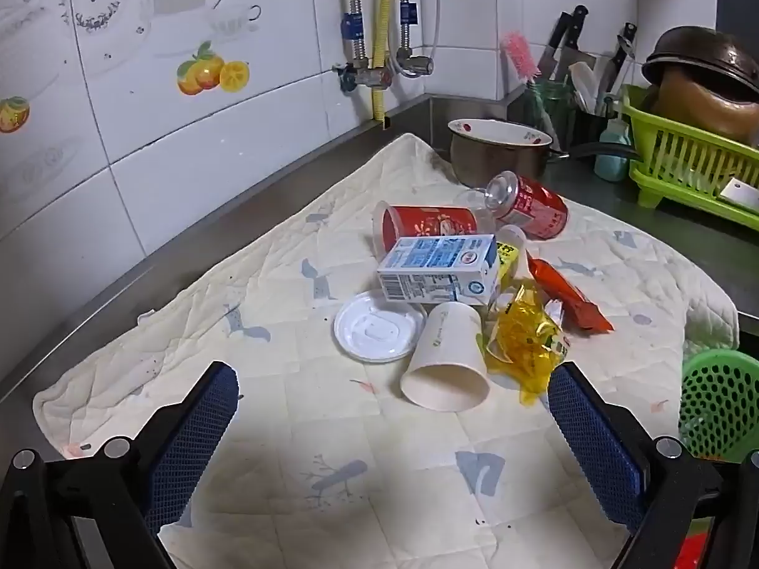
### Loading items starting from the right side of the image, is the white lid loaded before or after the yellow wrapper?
after

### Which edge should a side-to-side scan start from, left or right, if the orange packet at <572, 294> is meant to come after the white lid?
left

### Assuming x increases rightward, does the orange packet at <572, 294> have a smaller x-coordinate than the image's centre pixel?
no

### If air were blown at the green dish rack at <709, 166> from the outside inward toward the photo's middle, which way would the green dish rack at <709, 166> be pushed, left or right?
left

